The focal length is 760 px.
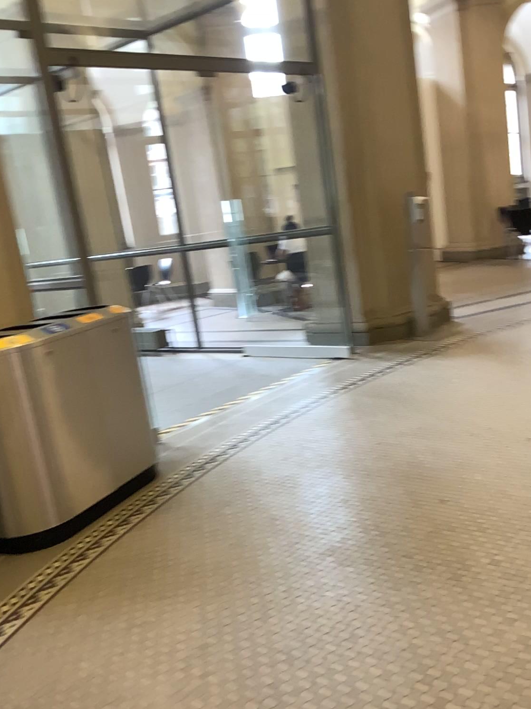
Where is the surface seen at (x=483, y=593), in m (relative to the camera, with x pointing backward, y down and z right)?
(-2.62, 0.83, 0.76)

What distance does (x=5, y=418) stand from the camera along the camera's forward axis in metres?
3.43

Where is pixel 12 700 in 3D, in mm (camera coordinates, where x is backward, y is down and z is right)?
(-2393, 1118, -819)

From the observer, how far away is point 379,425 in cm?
466

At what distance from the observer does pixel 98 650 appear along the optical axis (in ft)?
8.58

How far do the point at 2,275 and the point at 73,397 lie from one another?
2.98ft

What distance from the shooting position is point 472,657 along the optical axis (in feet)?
7.46

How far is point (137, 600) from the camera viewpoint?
9.64ft

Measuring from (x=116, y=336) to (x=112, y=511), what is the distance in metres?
0.93

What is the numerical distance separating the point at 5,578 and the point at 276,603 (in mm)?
1324

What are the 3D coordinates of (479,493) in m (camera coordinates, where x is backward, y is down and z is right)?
(-3.46, 0.64, 0.98)

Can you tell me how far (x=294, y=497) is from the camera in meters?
3.76

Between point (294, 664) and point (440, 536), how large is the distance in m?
1.00

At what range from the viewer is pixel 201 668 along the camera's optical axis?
2.42 meters

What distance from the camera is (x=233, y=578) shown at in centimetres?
300

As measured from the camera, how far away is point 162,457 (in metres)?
4.67

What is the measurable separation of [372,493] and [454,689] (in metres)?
1.54
